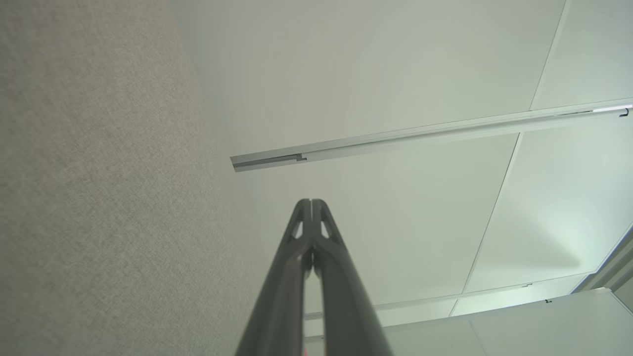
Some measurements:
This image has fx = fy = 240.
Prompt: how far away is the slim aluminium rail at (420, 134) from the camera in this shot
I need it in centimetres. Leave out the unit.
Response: 72.6

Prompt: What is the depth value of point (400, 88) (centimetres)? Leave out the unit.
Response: 65.3

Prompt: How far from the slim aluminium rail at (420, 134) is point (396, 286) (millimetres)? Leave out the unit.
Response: 763

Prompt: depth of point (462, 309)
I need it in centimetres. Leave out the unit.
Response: 129.5

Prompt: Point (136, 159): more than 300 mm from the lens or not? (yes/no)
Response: No.

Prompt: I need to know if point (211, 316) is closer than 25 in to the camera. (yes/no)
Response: Yes.

